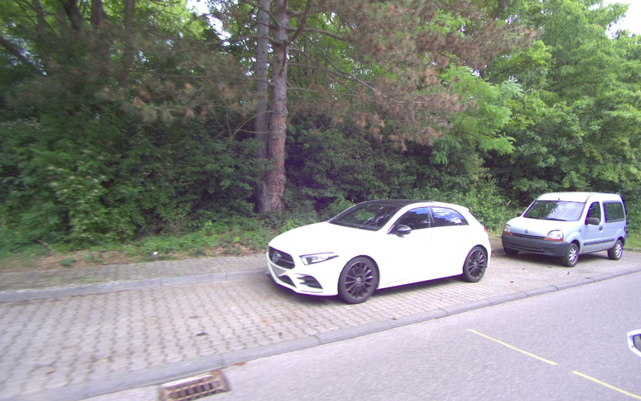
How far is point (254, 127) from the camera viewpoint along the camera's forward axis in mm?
9359

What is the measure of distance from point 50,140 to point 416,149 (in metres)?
11.9

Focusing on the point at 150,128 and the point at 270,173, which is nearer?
the point at 150,128

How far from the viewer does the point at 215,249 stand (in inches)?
277

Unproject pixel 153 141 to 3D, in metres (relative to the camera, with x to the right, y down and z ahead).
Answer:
(-4.01, -1.35, 7.95)

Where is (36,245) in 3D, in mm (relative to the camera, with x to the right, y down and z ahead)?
(-5263, 802, 6155)

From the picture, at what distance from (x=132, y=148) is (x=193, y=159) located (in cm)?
142

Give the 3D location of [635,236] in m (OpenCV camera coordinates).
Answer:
(11.52, 1.26, 12.02)

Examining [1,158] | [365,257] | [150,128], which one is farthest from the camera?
[150,128]

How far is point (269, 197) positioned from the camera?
9.25 meters

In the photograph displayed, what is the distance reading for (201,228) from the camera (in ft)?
23.8

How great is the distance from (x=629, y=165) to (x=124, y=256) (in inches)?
655

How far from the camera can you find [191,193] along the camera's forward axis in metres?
8.17

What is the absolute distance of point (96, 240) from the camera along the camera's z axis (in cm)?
660

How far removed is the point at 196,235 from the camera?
7.35 meters

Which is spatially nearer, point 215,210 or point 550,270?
point 550,270

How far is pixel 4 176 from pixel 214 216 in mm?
3907

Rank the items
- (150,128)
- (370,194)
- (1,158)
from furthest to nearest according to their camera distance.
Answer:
(370,194)
(150,128)
(1,158)

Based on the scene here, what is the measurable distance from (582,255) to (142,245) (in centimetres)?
1134

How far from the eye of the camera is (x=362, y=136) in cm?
1227

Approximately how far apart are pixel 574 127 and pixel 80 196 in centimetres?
1628

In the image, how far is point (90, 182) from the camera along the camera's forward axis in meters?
6.10

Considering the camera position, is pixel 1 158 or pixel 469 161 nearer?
pixel 1 158
